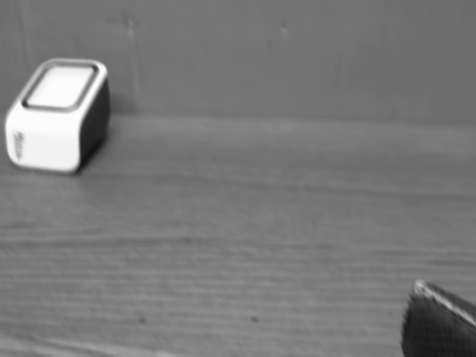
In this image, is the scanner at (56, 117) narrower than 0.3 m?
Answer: Yes.
